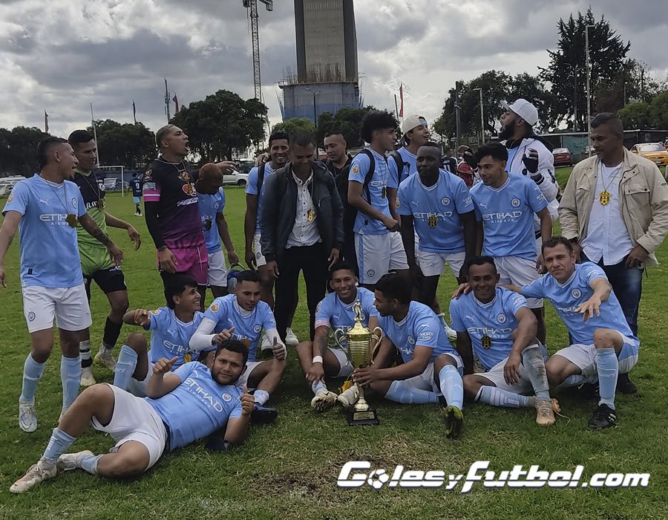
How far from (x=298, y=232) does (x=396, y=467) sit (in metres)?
2.55

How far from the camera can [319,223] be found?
557 cm

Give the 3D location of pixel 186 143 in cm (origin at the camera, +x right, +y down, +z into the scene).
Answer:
(-136, -108, 531)

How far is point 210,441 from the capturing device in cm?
407

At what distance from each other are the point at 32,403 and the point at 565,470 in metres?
4.00

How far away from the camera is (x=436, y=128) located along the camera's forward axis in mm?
76312

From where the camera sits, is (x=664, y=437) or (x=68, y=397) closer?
(x=664, y=437)

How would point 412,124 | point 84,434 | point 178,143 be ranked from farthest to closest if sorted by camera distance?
point 412,124 → point 178,143 → point 84,434

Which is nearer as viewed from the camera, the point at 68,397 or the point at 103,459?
the point at 103,459

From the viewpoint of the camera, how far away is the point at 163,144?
530cm

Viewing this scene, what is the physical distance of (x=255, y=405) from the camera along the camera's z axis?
448 centimetres

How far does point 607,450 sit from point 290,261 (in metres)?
3.14

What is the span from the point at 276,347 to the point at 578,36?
63.8 metres

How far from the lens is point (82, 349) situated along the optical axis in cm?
552

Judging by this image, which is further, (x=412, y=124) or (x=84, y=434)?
(x=412, y=124)

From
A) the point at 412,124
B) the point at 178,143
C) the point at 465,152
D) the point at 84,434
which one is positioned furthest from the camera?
the point at 465,152

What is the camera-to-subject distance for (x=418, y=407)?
4.69 m

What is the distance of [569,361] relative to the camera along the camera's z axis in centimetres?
449

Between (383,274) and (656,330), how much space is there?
3.30 m

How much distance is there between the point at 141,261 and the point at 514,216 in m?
10.5

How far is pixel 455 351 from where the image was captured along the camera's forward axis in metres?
4.91

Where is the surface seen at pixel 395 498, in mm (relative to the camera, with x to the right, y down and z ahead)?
(358, 1391, 3355)

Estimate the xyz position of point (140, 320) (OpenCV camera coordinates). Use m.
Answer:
(-1.59, 0.50, 4.73)
